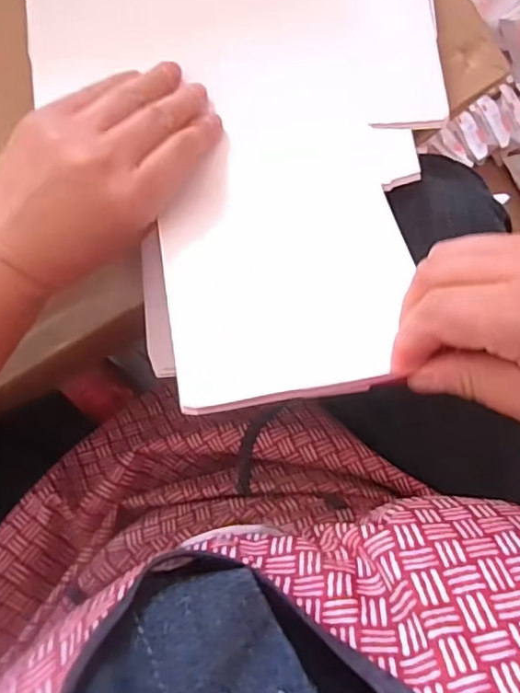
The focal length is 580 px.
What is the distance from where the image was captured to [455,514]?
217 mm

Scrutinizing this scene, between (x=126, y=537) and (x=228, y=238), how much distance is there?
0.684 feet

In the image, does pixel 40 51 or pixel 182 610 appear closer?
pixel 182 610

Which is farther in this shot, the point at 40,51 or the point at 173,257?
the point at 40,51

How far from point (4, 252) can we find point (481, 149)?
627mm

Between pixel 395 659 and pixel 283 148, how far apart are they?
0.256m

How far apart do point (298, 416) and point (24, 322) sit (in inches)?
7.38

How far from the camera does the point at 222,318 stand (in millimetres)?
268

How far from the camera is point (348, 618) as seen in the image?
19.2cm

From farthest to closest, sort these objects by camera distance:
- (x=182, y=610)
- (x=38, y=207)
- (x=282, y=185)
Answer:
(x=282, y=185) > (x=38, y=207) > (x=182, y=610)

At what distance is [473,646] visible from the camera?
0.169 m

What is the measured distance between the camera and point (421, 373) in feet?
0.766

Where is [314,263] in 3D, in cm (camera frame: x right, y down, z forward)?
(3.1, -4.6, 29.8)

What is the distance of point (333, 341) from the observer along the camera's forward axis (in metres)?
0.273

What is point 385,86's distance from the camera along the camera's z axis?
33.6 centimetres

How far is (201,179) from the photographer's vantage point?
0.989ft

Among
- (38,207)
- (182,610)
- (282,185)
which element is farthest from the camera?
(282,185)

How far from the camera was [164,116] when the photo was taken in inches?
11.24

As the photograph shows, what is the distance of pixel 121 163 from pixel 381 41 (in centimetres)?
19.1

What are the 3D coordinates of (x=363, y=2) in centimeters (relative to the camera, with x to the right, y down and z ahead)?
(6.8, -22.0, 34.3)

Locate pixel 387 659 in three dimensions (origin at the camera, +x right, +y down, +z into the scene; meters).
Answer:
(0.040, 0.091, 0.176)

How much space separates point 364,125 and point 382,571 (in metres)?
0.249
